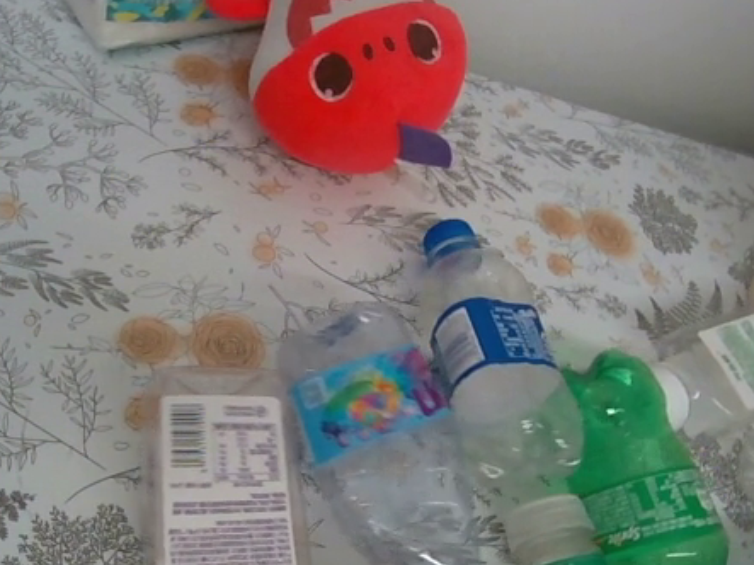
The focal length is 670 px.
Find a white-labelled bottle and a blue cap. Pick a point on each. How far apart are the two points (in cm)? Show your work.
White-labelled bottle: pixel (227, 536), depth ~ 26.8 cm
Blue cap: pixel (446, 239), depth ~ 38.5 cm
Difference across the image ~ 18.4 cm
Depth difference = 38.5 - 26.8 = 11.7 cm
Distance = sqrt(difference across the image**2 + depth difference**2) = sqrt(18.4**2 + 11.7**2) = 21.8 cm
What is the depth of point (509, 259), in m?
0.433
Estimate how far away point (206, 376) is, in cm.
33.2
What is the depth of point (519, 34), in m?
0.526
